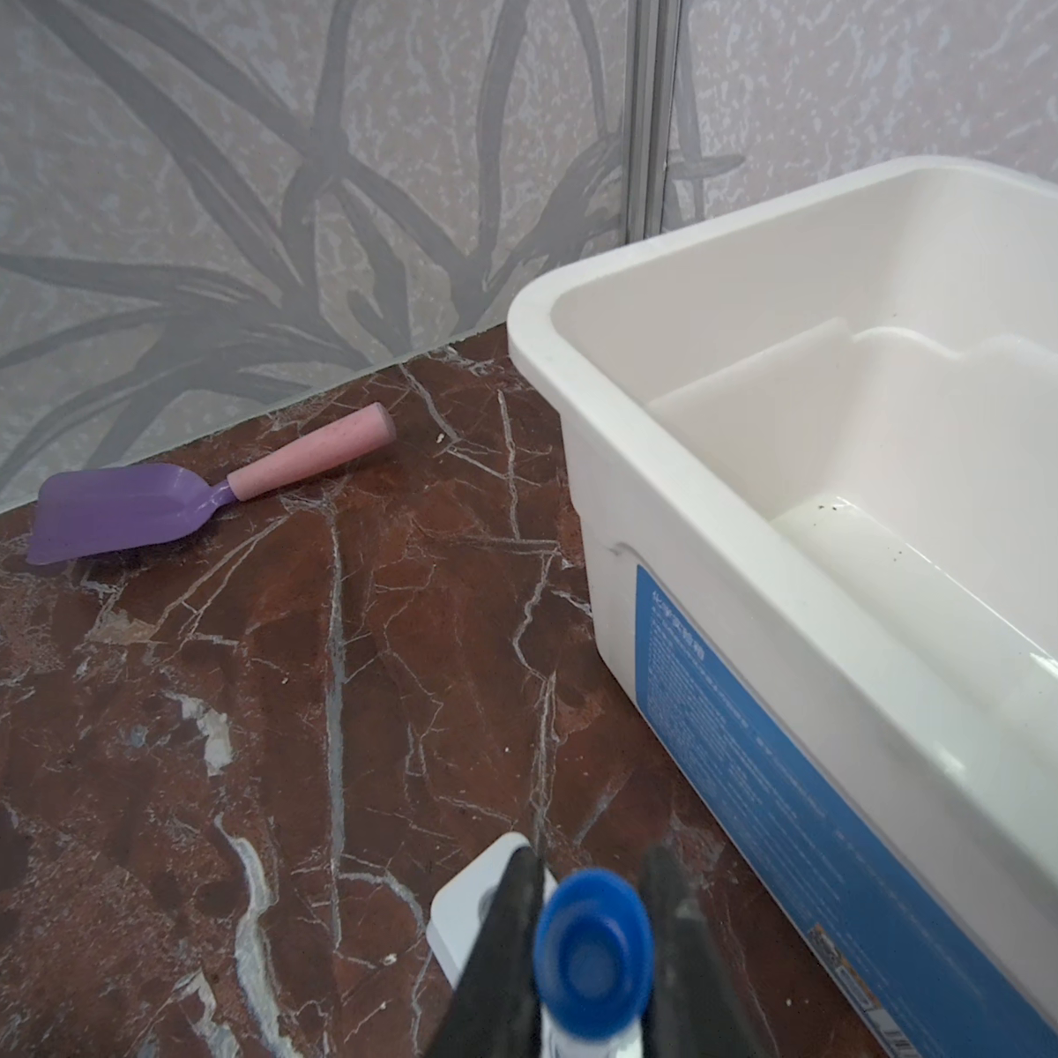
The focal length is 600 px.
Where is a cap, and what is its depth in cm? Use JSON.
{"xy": [591, 931], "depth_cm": 7.4}
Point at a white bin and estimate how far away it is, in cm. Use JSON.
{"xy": [1014, 468], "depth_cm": 28.1}
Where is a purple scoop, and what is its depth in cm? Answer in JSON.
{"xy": [115, 509], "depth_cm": 34.5}
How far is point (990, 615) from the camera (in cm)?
31.1
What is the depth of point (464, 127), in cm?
48.1
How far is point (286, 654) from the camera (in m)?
0.305
